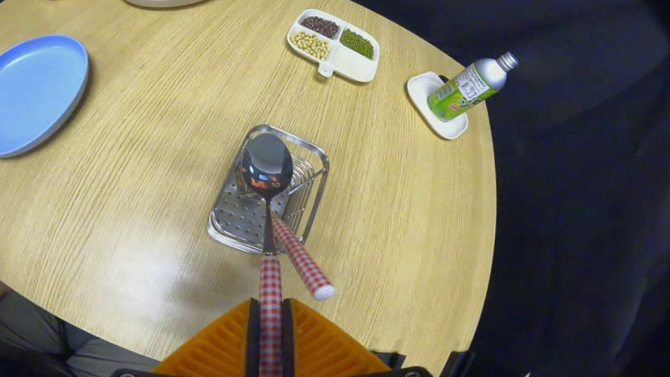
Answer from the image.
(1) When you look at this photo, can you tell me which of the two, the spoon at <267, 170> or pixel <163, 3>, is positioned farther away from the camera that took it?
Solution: pixel <163, 3>
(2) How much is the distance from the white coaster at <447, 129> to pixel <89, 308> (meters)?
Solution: 0.584 m
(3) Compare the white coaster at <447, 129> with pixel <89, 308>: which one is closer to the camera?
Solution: pixel <89, 308>
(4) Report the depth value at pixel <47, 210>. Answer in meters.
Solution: 0.199 m
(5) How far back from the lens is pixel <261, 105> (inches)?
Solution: 13.9 in
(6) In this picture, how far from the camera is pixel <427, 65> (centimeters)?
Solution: 54.4 cm
